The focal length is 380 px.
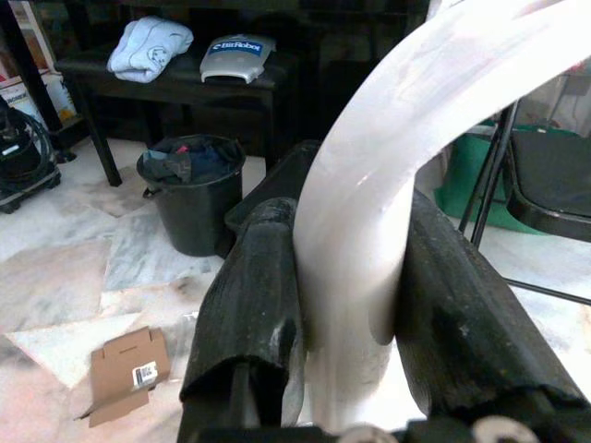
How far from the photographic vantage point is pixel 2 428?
74.5cm

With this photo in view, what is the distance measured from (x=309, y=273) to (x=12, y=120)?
1458mm

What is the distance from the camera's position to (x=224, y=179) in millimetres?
923

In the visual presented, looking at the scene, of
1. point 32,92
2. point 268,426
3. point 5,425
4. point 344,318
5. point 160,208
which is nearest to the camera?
point 344,318

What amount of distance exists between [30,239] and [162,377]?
0.680 metres

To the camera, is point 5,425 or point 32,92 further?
point 32,92

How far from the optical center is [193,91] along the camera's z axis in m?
0.986

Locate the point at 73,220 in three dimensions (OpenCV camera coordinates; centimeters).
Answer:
(-72.8, 2.1, 120.6)

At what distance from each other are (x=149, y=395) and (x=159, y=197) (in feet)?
1.499

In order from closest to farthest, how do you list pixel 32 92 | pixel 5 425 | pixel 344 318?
pixel 344 318 → pixel 5 425 → pixel 32 92

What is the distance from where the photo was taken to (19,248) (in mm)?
1108

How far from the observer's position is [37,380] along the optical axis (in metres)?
0.811

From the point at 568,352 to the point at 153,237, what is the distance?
1.117 meters

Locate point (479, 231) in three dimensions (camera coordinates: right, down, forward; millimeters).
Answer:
(395, 38, 813)

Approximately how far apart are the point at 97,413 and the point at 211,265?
17.40 inches

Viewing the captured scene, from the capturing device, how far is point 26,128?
4.021 ft

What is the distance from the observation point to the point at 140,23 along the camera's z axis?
3.426 feet

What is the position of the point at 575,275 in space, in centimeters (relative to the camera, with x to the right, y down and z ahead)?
(75.3, 16.9, 101.5)

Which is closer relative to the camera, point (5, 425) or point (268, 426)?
point (268, 426)

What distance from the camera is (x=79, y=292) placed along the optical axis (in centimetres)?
98.4

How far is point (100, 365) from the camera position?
2.717 feet

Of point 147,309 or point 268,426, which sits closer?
point 268,426

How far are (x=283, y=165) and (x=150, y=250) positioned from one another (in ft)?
1.531
